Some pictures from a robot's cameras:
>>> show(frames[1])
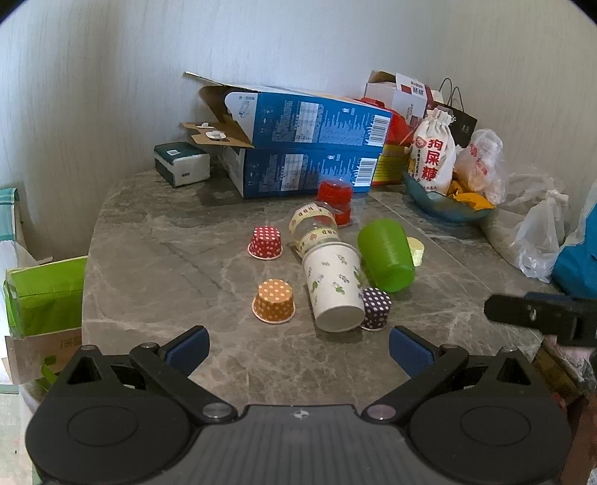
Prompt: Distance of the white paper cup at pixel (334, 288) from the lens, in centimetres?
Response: approximately 27.8 centimetres

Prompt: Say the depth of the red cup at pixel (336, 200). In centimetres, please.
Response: approximately 45.5 centimetres

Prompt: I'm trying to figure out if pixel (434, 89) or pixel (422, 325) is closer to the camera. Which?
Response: pixel (422, 325)

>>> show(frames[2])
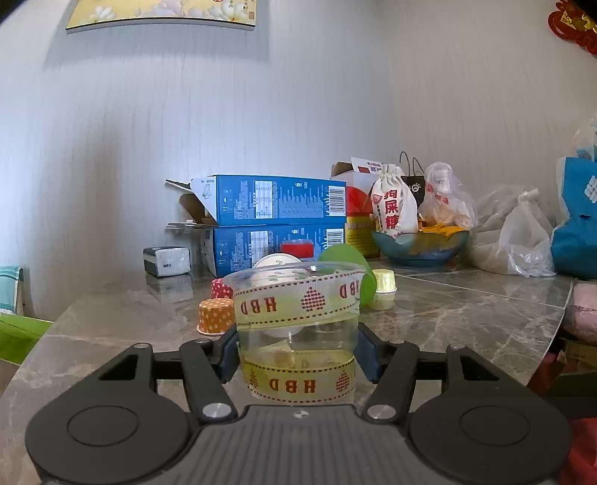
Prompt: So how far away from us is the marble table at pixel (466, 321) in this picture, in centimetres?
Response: approximately 26.0 centimetres

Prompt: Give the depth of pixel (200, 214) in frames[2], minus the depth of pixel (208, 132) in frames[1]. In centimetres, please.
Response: 26.6 centimetres

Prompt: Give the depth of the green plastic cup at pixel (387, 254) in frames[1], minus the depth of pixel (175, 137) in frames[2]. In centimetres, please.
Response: -34.0 centimetres

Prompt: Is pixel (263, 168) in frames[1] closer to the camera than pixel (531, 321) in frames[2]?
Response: nope

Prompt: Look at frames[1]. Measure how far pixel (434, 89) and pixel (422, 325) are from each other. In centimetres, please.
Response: approximately 100.2 centimetres

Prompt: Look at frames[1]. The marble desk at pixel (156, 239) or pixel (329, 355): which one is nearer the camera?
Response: pixel (329, 355)

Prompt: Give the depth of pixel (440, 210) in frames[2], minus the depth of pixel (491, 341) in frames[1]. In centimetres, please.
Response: 26.4 centimetres

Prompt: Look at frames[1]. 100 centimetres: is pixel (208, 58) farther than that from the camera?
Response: nope

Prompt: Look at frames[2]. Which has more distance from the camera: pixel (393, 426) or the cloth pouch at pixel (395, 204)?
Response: the cloth pouch at pixel (395, 204)

